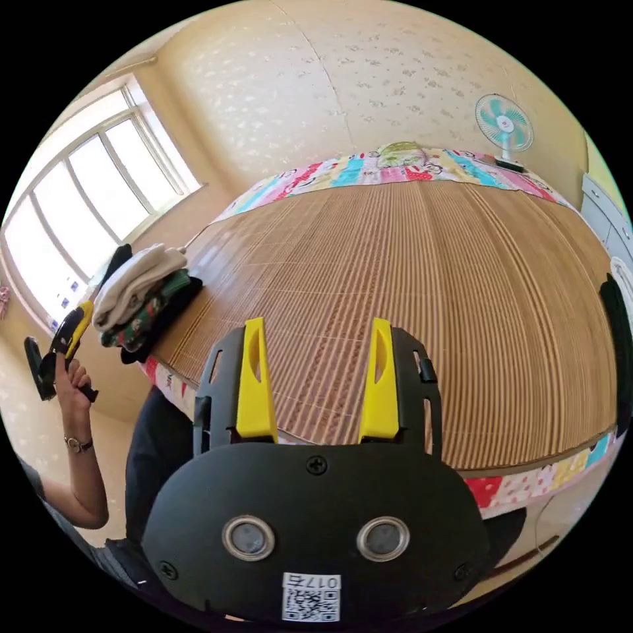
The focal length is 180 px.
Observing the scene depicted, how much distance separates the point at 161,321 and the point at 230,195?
1974 millimetres

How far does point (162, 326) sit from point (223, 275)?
260 mm

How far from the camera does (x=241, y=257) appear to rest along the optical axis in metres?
0.56

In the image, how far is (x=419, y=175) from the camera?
1.902ft

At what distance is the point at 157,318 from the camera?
454mm

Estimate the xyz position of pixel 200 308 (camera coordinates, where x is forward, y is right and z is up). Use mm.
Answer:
(466, -332, 40)

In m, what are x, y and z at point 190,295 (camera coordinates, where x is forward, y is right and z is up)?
(0.518, -0.413, 0.088)

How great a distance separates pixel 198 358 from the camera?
1.156ft

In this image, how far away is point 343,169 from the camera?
92.6 cm

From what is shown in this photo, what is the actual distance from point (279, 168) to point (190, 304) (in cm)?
171.4

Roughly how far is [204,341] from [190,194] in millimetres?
1985

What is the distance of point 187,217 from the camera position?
140.8cm

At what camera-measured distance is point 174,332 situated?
447 mm

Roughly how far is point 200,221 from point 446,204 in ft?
6.76

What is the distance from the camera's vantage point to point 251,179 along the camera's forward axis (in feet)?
5.20

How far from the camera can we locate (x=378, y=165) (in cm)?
82.3

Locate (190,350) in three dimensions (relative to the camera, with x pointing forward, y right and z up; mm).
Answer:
(376, -302, -67)
